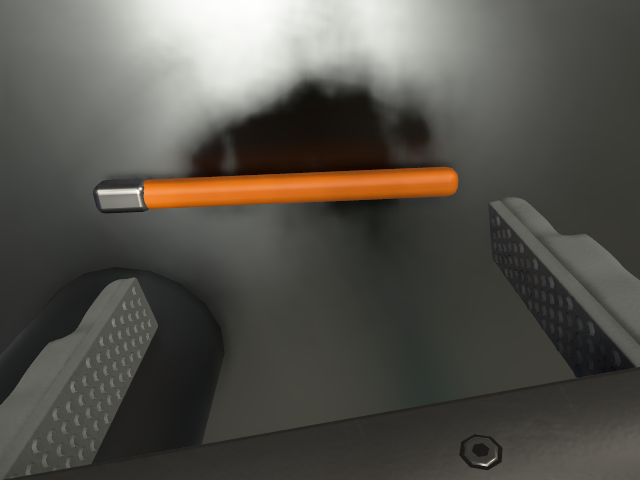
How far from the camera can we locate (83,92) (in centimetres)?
21.0

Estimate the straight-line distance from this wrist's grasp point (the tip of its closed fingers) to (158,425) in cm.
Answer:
9.1

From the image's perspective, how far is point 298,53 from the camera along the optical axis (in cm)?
20.4

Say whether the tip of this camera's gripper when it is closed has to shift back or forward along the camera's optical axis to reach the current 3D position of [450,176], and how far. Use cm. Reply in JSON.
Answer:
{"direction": "forward", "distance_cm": 6.4}

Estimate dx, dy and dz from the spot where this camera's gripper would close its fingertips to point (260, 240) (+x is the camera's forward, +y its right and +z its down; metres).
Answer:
(0.090, -0.028, -0.008)

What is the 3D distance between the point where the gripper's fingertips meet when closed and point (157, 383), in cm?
9.2

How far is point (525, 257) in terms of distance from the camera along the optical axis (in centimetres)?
11.8

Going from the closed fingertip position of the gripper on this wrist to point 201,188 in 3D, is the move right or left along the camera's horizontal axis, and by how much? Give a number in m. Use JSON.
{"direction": "left", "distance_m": 0.052}

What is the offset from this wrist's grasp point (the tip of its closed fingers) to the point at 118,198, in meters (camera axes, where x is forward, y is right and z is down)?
(0.064, -0.089, -0.027)

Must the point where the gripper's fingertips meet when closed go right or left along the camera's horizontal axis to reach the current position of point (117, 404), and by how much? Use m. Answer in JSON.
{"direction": "left", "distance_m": 0.052}

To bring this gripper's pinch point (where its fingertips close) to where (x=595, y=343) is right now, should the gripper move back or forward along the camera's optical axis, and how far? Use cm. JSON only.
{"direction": "back", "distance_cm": 6.2}

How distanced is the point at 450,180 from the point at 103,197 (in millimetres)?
157

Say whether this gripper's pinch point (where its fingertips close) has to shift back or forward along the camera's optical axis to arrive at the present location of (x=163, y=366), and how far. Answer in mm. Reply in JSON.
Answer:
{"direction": "forward", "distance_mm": 52}

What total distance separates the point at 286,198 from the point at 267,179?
12 millimetres

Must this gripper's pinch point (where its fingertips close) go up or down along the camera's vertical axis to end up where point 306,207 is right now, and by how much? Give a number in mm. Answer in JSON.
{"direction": "up", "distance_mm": 25}

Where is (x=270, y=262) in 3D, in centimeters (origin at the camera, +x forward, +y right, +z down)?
(24.8, -2.6, 1.2)

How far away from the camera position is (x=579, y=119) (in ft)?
0.71

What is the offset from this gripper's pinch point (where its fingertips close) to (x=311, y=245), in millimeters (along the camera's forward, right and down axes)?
(92, -2, -6)

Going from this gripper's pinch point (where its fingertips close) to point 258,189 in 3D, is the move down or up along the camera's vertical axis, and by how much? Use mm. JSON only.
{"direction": "up", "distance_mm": 32}
